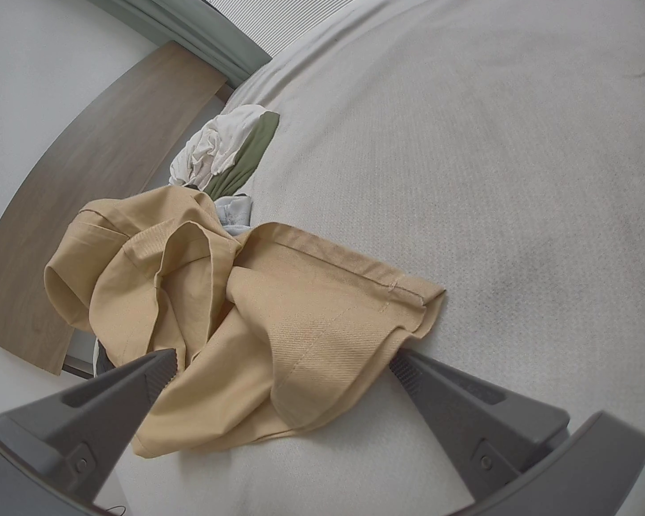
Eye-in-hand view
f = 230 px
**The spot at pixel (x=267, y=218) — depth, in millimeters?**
Its depth is about 213 millimeters.

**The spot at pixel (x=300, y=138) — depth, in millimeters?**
Its depth is about 245 millimeters.

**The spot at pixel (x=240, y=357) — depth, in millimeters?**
Its depth is about 133 millimeters.

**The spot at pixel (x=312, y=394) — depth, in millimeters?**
Its depth is about 80 millimeters.

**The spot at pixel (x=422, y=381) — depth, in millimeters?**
Its depth is about 77 millimeters.

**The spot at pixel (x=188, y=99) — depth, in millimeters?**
Its depth is about 777 millimeters.

